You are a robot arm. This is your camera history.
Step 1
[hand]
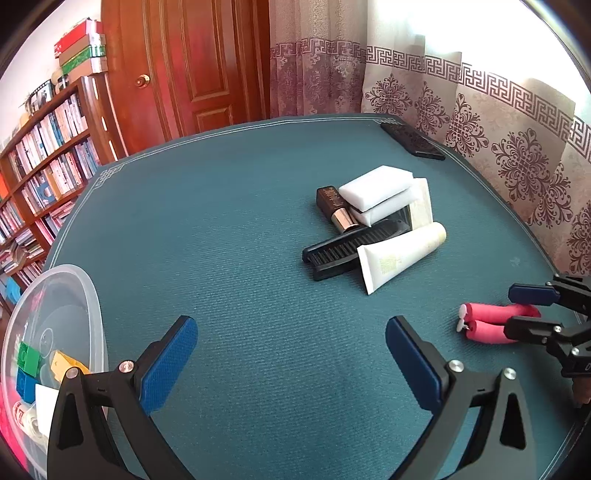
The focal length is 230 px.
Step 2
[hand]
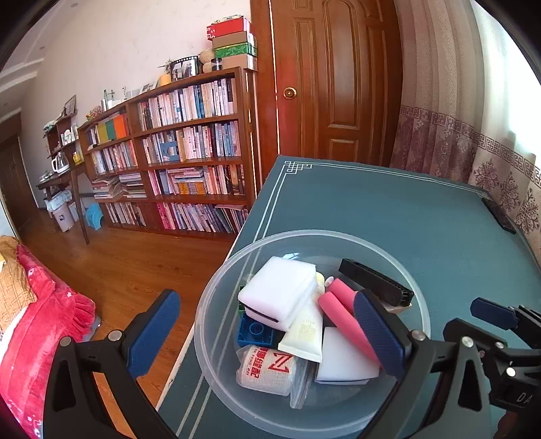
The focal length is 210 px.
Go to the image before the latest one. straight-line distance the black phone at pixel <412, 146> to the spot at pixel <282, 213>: 0.291 m
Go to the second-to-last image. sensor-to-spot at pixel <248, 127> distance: 0.414 m
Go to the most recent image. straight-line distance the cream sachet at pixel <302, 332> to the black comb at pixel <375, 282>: 0.086 m
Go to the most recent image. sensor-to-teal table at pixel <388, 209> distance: 0.343 m
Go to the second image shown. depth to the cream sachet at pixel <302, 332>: 0.150 m
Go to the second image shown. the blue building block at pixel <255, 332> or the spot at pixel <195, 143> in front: the blue building block at pixel <255, 332>
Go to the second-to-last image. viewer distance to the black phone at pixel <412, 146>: 0.332 m
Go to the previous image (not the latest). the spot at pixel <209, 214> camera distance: 0.231 m
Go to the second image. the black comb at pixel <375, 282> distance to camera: 0.175 m
